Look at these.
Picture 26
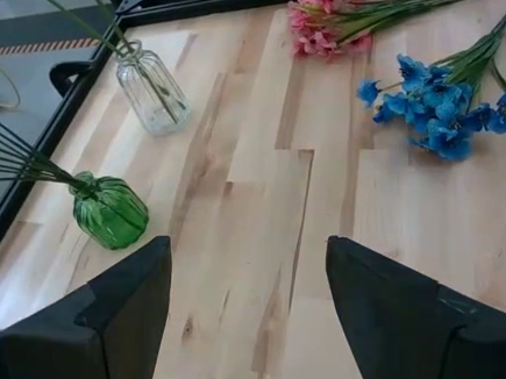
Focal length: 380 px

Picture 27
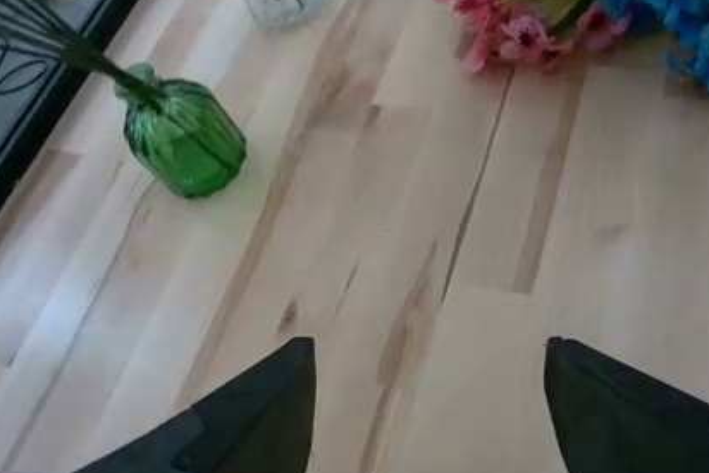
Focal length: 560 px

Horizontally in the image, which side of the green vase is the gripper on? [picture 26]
Right

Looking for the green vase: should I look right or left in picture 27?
Left

